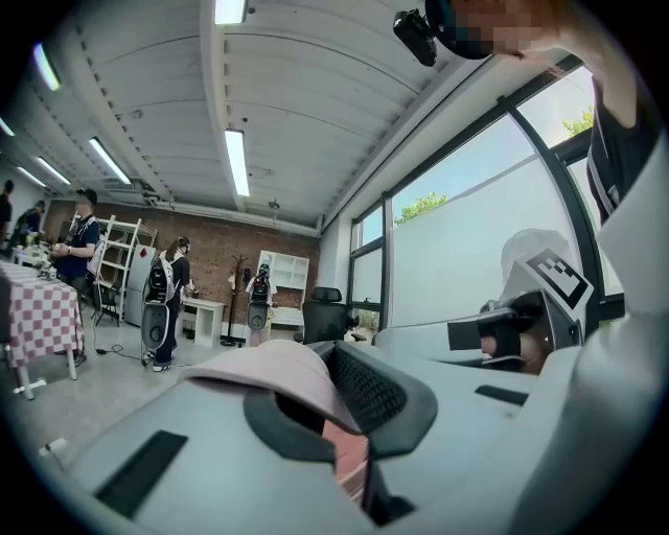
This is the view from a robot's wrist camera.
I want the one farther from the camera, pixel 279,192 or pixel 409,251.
Between pixel 279,192 and pixel 409,251, the more distant from the lens is pixel 279,192.
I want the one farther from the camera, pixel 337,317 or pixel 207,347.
Between pixel 337,317 and pixel 207,347, the more distant from the lens is pixel 207,347.
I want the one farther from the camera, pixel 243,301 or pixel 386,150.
Between pixel 243,301 and pixel 386,150, the more distant from the lens is pixel 243,301.
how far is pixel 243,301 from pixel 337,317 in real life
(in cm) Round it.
The direct distance between pixel 337,317 and pixel 243,301 works out to 245 centimeters.
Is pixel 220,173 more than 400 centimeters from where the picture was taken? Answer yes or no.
No.
